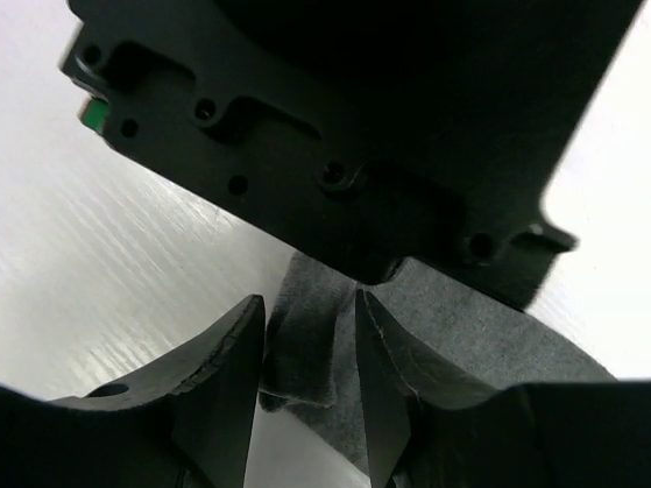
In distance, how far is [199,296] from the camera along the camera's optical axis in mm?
169

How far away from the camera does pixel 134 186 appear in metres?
0.174

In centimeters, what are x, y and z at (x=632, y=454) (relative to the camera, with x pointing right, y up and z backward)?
(2.1, -1.4, -3.1)

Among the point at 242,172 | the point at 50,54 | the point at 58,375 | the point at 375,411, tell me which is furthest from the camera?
the point at 50,54

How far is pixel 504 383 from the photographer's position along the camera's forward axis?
6.77 inches

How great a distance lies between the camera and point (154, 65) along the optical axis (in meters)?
0.071

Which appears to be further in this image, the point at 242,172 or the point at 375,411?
the point at 375,411

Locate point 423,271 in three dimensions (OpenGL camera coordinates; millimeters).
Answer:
(37, -11, -176)

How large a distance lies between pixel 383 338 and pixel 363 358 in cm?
2.6

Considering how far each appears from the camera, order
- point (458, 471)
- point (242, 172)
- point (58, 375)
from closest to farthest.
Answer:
point (458, 471), point (242, 172), point (58, 375)

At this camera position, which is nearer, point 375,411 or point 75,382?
point 375,411

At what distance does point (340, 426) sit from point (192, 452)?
0.333 ft

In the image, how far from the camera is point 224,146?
7.0 cm

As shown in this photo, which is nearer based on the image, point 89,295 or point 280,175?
point 280,175

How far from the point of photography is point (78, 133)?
0.175 m

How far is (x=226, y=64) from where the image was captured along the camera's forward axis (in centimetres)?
6.5

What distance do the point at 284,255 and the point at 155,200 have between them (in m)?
0.053

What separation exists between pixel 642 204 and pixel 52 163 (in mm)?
239

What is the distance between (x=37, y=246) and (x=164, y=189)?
0.050 metres

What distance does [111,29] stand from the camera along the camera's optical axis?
68 mm

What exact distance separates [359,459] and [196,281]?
0.286 ft

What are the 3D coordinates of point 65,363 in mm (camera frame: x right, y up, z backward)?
(-91, -42, -160)

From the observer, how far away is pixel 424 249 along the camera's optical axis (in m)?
0.065
